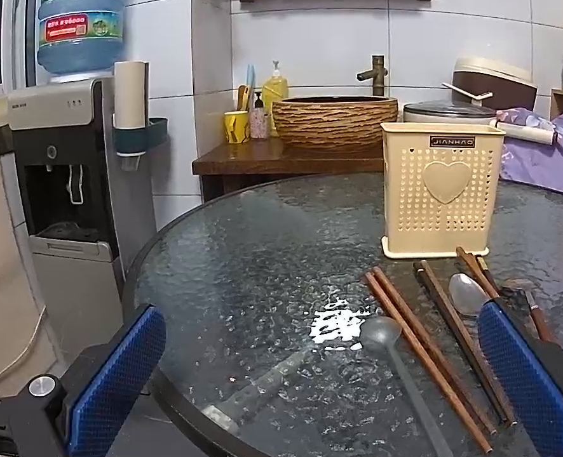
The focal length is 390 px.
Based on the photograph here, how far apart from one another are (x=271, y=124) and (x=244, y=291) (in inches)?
39.84

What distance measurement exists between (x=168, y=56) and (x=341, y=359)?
101.2cm

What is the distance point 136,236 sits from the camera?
1092mm

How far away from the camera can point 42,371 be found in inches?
40.16

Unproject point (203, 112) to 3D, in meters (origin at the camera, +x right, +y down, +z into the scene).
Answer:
(-0.245, -0.350, 1.140)

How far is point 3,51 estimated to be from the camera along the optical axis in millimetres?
839

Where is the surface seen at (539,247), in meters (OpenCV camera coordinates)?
(0.344, 0.033, 0.441)

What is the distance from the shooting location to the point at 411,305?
1.188 ft

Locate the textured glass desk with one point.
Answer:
(337, 325)

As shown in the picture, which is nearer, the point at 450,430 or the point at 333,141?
the point at 450,430

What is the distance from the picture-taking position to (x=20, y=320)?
0.948m

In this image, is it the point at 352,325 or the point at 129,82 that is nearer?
the point at 352,325

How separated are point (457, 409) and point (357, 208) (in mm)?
440

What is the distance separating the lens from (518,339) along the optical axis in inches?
3.30

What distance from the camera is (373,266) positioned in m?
0.448

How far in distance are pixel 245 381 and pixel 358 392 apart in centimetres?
8.5

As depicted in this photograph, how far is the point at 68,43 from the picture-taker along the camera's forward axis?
0.811 meters

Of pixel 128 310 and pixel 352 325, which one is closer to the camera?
pixel 352 325
